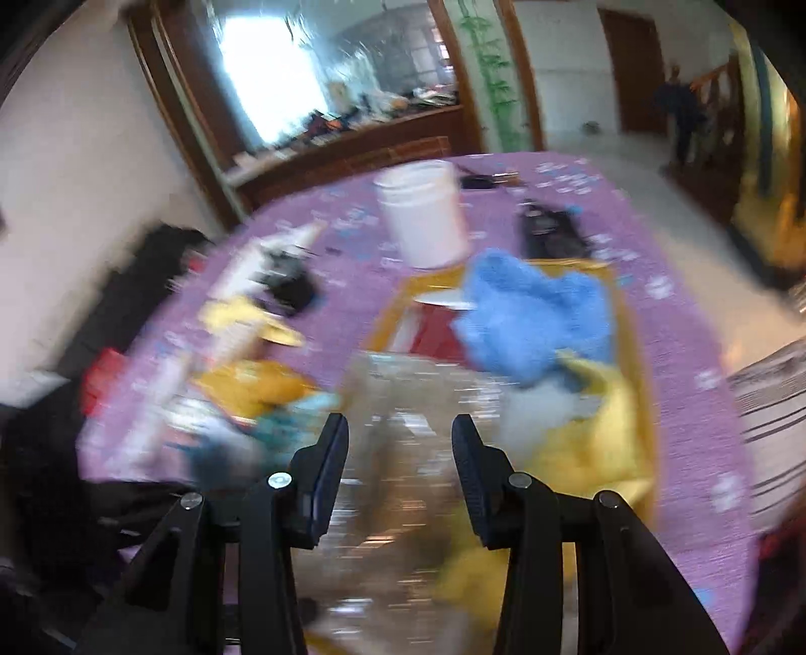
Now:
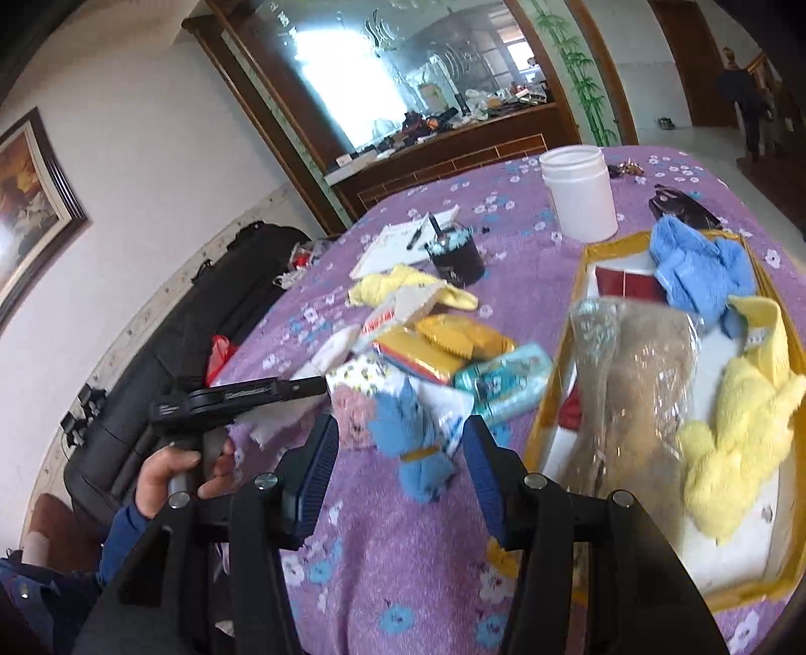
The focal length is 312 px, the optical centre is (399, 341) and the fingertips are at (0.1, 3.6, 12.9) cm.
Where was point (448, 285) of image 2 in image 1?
[270, 322]
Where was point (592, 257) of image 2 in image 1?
[412, 290]
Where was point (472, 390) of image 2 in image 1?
[266, 439]
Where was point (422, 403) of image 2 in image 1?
[224, 448]
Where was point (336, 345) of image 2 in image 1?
[171, 379]
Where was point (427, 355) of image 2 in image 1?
[234, 399]
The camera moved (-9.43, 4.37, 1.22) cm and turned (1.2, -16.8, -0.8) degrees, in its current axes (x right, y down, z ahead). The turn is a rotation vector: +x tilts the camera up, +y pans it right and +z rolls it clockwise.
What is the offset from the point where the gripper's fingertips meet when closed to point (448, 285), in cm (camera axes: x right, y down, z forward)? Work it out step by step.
Same point in image 1: (270, 322)
Lens distortion: too large to triangulate
Depth: about 33.4 cm
Right of the camera = (x - centre x) * depth / focal length = (448 - 399) * 33.4 / 312 = 5.2 cm
Down from the camera = (y - centre y) * depth / focal length = (285 - 341) * 33.4 / 312 = -6.0 cm
From the fingertips = (right, down, depth) - fingertips = (5.2, -6.0, 33.4) - (0.1, 3.6, 12.9) = (5.1, -9.6, 20.5) cm
Between the fingers? no
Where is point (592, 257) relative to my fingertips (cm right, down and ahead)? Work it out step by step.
Same point in image 1: (412, 290)
Lens distortion: too large to triangulate
Depth: about 26.4 cm
Right of the camera: about 19.7 cm
Down from the camera: about -8.5 cm
From the fingertips = (right, down, depth) - fingertips = (19.7, -8.5, 26.4) - (0.1, 3.6, 12.9) = (19.6, -12.1, 13.5) cm
Between the fingers? no
